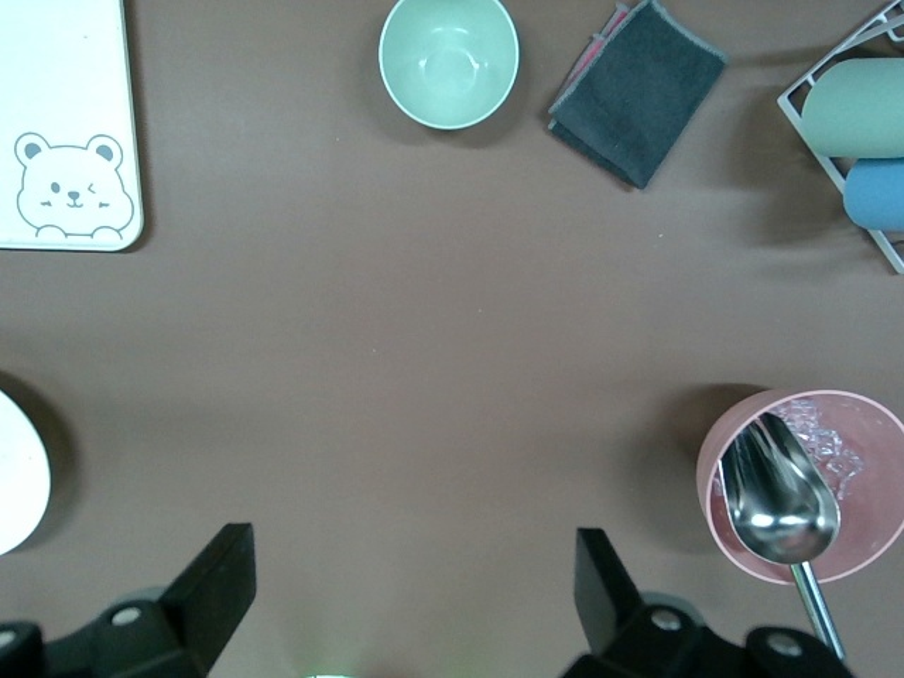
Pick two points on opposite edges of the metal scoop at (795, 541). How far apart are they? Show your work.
True size ≈ 7.9 cm
Endpoints: (767, 560), (839, 513)
Size in pixels = sqrt((839 - 767)^2 + (560 - 513)^2) = 86 px
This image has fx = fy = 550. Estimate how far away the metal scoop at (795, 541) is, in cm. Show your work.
Depth = focal length * true size / size in pixels = 550 * 7.9 / 86 = 50.5 cm
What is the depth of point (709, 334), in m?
0.559
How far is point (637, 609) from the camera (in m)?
0.112
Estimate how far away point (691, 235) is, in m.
0.539
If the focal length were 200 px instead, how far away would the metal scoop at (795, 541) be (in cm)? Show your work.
Depth = focal length * true size / size in pixels = 200 * 7.9 / 86 = 18.4 cm
